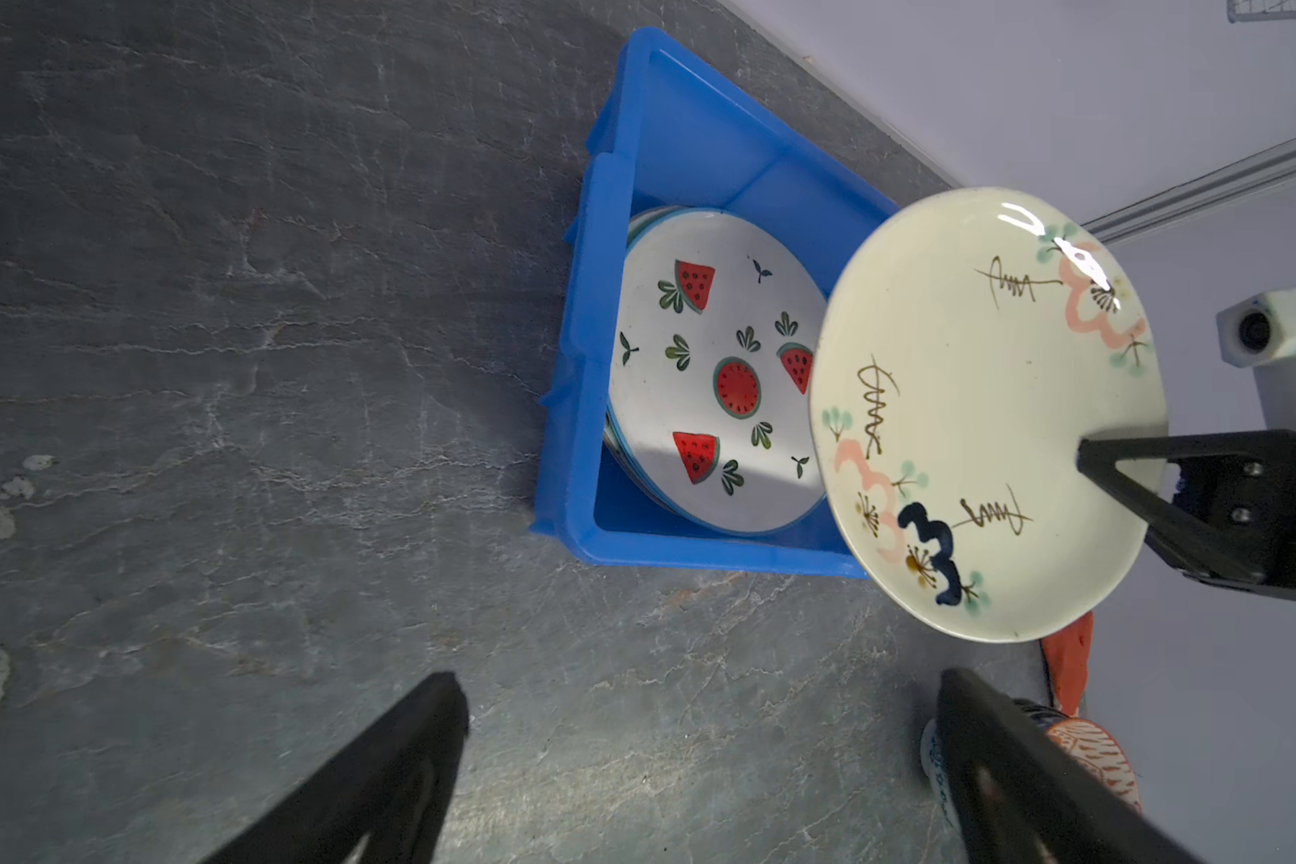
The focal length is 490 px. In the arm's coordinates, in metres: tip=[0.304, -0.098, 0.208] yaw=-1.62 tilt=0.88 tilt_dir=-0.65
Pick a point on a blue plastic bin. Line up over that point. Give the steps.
Blue plastic bin: at (685, 142)
Going straight down, the gripper lands at: (471, 603)
Error right in the image ~ 0.083 m
Error up in the image ~ 0.248 m
Image right, in the arm's axes = (cos(yaw), sin(yaw)) = (cos(-1.62), sin(-1.62)) = (-0.049, -0.999)
Image up, in the arm's axes = (-sin(yaw), cos(yaw)) = (0.999, -0.049)
Move = error right * image right + error up * image up = 0.083 * (-0.049, -0.999) + 0.248 * (0.999, -0.049) = (0.244, -0.095) m
New position = tip + move = (0.304, -0.098) + (0.244, -0.095) = (0.548, -0.193) m
Distance to move = sqrt(0.244**2 + (-0.095)**2) = 0.262 m
Already lined up (within 0.02 m)? 0.262 >= 0.02, so no
